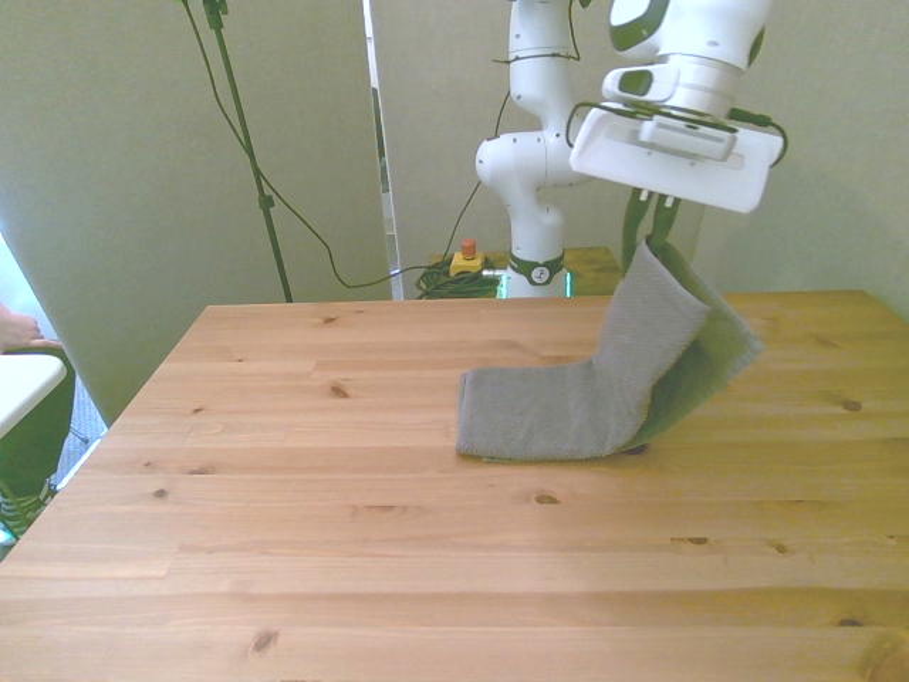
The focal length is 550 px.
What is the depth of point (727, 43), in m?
0.513
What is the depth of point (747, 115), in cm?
55.8
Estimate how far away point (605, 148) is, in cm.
57.9
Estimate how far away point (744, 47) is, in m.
0.520
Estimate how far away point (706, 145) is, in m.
0.564
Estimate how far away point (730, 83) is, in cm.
52.6
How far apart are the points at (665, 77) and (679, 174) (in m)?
0.095
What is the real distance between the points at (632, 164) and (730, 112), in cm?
10.2
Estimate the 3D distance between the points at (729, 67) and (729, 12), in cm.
4.6
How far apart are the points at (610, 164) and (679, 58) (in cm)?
11.1
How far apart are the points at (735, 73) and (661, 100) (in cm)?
6.8
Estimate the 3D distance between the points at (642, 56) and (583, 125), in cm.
12.1
